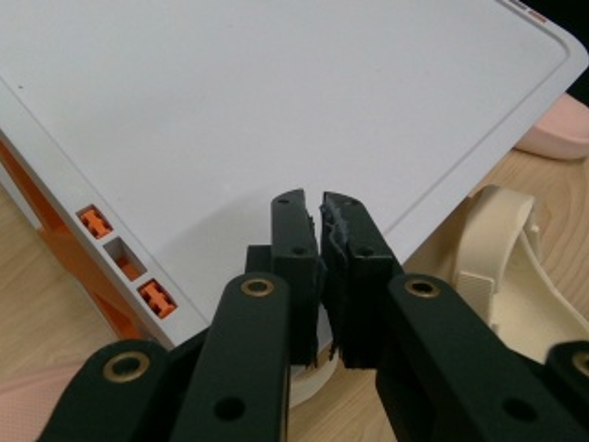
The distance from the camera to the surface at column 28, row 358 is 227mm.
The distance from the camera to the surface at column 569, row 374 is 58mm.
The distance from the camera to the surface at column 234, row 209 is 116mm.
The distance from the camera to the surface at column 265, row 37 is 159mm.
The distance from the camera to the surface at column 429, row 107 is 159mm.
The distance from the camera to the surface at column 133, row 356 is 59mm.
